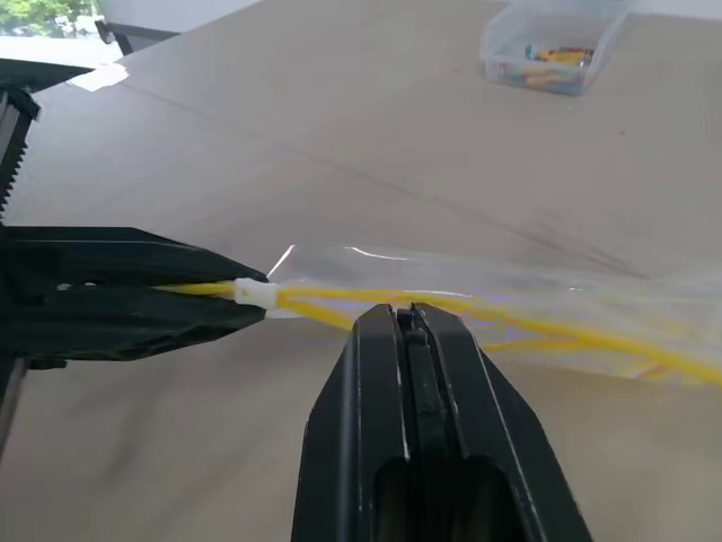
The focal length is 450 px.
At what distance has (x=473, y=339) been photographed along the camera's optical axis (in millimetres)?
73

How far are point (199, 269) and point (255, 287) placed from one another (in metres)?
0.017

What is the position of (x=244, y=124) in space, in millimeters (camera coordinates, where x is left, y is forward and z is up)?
(103, 409, 135)

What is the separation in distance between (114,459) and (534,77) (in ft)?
1.387

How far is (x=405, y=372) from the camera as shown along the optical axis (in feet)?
0.228

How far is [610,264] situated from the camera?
0.775 feet

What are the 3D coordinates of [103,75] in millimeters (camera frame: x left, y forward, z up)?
(318, 551, 247)

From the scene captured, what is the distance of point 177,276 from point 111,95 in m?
0.487

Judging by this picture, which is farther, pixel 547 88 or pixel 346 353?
pixel 547 88

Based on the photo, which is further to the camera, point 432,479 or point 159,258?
point 159,258

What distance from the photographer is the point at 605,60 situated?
40.0cm

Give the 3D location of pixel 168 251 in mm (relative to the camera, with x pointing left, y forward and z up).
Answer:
(53, 126, 6)

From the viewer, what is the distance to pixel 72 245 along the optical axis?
4.63 inches

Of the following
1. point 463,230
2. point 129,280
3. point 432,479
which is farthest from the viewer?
point 463,230

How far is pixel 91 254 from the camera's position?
119 millimetres

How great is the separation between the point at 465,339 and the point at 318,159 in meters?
0.294

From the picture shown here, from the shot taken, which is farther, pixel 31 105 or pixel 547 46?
pixel 547 46

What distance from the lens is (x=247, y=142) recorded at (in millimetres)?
382

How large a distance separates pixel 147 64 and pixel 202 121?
21.6 centimetres

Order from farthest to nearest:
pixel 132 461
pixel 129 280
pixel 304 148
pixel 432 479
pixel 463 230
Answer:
pixel 304 148
pixel 463 230
pixel 132 461
pixel 129 280
pixel 432 479

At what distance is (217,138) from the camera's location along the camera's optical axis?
397 millimetres

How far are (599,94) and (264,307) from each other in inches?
14.50

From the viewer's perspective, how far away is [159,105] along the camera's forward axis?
1.529 ft
